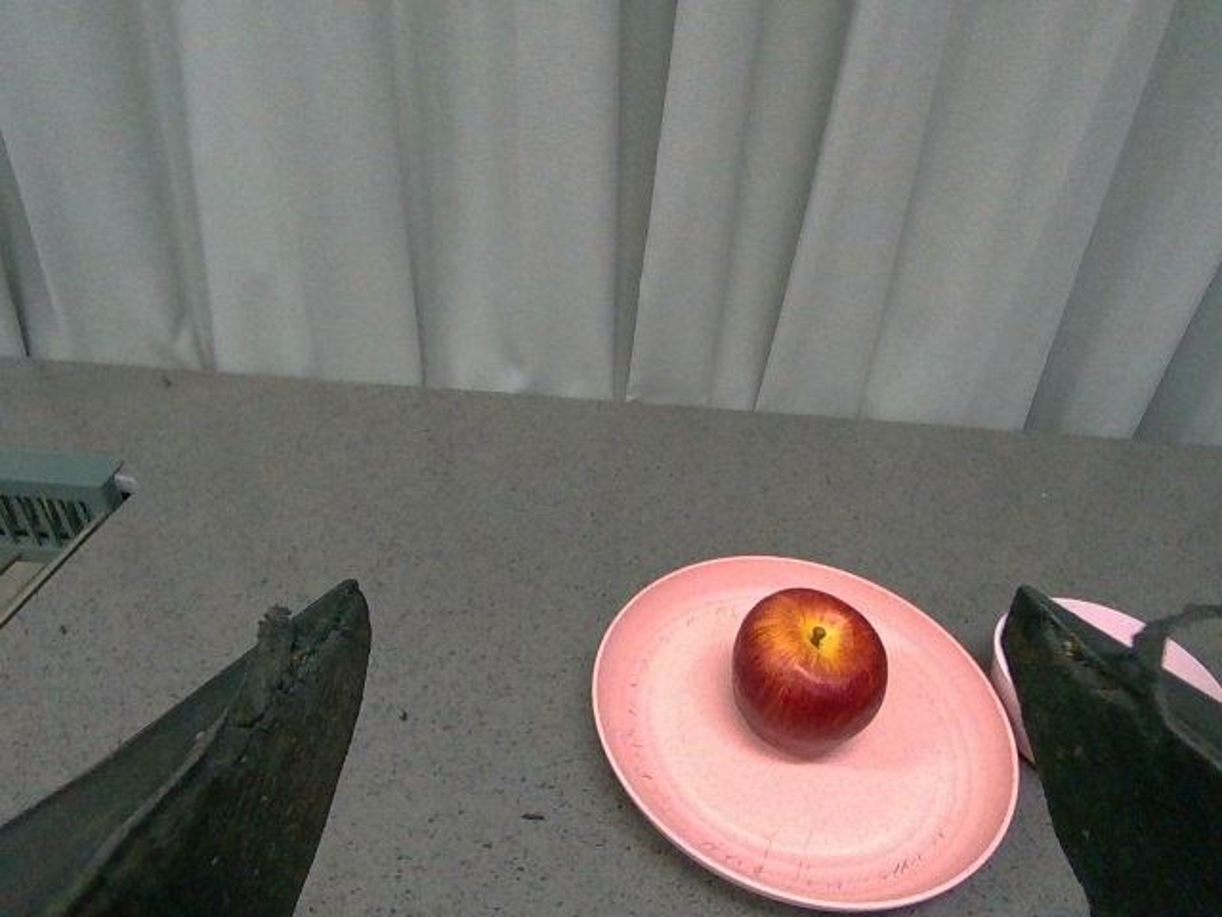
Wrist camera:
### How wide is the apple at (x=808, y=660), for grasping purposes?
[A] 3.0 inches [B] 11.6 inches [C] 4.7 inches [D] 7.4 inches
A

